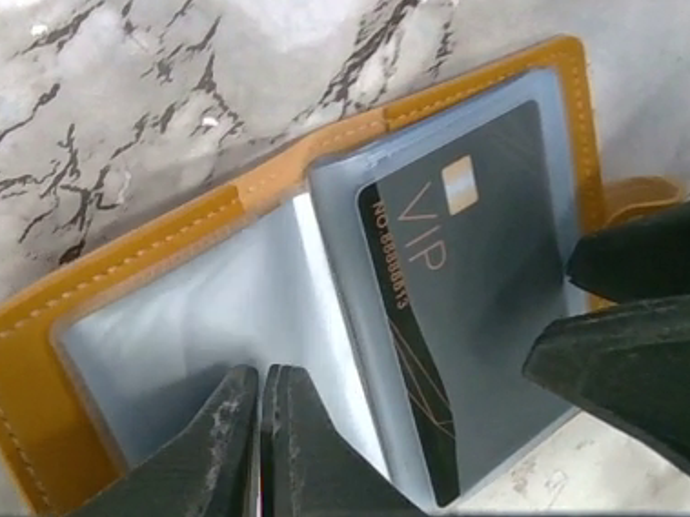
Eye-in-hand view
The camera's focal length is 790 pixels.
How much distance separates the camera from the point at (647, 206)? Roughly 20.9 centimeters.
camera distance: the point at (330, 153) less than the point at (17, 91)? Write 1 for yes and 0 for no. 0
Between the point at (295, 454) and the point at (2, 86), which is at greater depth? The point at (2, 86).
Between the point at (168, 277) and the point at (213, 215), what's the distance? Roughly 1.5 centimeters.
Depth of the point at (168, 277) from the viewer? Roughly 14.0 centimeters.
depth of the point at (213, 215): Roughly 14.5 centimeters.
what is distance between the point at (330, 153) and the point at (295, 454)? Roughly 8.2 centimeters.
